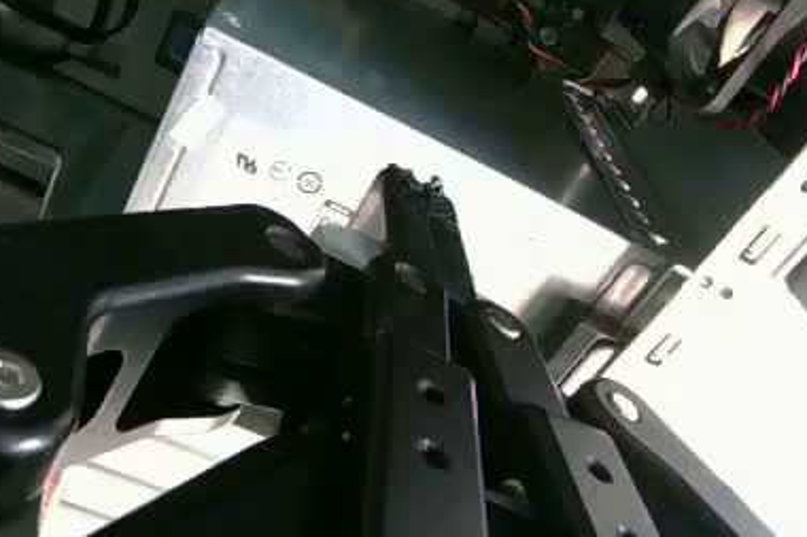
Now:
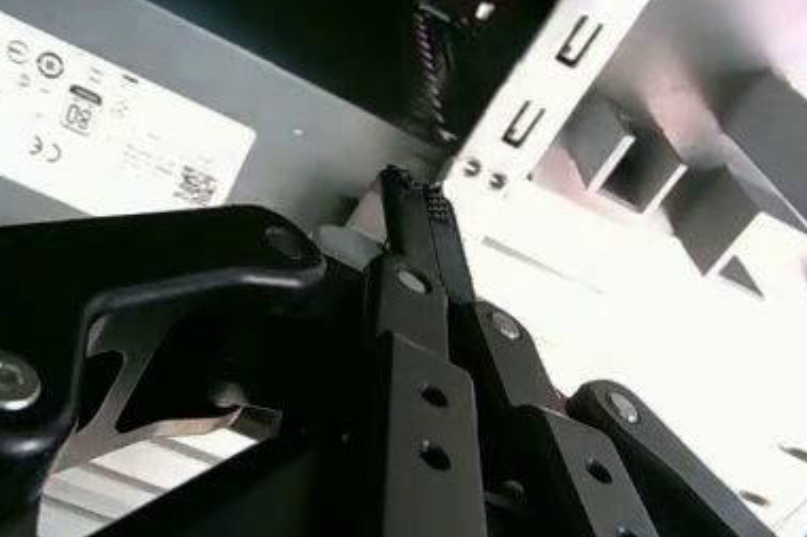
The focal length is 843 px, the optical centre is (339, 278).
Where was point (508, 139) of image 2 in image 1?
[744, 257]
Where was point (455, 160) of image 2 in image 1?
[690, 274]
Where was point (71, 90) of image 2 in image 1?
[325, 204]
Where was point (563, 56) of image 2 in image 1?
out of view
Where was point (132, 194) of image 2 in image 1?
hidden
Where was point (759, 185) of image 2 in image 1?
out of view
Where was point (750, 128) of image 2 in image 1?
out of view
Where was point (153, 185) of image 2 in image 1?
hidden
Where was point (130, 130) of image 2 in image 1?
hidden
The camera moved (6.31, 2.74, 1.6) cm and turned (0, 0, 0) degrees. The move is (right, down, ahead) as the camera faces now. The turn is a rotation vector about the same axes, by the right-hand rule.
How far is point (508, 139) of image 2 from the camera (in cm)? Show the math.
Same point in image 1: (744, 257)
Lens distortion: small
Corrected for the turn = (744, 257) rotated by (0, 0, 0) degrees = (744, 257)
Parallax in x = 744 - 508 = 236 px
Pixels from centre = 744 - 339 = 405 px
Depth = (focal length * move right - pixels from centre * move ahead) / parallax = (843 * 6.31 - 405 * 1.6) / 236 = (5319.33 - 648) / 236 = 4671.33 / 236 = 19.8 cm
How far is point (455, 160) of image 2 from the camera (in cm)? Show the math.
Same point in image 1: (690, 274)
Lens distortion: small
Corrected for the turn = (690, 274) rotated by (0, 0, 0) degrees = (690, 274)
Parallax in x = 690 - 455 = 235 px
Pixels from centre = 690 - 339 = 351 px
Depth = (focal length * move right - pixels from centre * move ahead) / parallax = (843 * 6.31 - 351 * 1.6) / 235 = (5319.33 - 561.6) / 235 = 4757.73 / 235 = 20.2 cm
